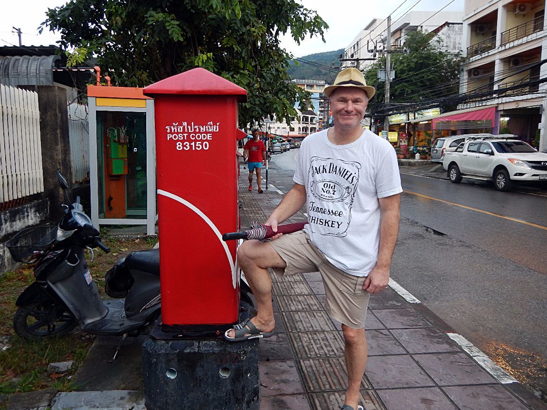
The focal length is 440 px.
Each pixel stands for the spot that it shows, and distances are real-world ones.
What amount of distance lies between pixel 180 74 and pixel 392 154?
4.11 feet

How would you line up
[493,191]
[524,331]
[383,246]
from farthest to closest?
[493,191], [524,331], [383,246]

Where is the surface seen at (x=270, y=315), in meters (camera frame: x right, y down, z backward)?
(-0.02, 0.64, -2.56)

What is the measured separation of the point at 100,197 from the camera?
23.9 feet

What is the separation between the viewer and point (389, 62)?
1215 inches

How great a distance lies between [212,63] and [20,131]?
11.2 feet

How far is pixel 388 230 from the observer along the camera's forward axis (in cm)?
237

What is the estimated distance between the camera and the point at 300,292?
15.8ft

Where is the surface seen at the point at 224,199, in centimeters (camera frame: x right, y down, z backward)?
(-28, -3, -251)

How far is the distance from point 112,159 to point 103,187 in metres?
0.50

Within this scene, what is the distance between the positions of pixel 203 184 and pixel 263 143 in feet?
35.3

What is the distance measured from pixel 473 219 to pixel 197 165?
8180mm

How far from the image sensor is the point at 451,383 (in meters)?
3.02

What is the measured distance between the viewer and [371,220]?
242 centimetres

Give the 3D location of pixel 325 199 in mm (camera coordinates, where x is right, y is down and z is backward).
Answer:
(293, -31, -2476)

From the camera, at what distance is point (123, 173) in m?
7.43

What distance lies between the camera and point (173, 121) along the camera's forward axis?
2.42m

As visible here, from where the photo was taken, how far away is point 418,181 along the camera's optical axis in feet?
60.2

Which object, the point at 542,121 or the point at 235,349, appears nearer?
the point at 235,349

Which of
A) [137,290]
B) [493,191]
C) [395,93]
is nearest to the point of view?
[137,290]

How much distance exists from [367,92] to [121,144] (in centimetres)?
584

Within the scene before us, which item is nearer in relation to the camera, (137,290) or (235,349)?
(235,349)

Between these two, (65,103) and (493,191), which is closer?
(65,103)
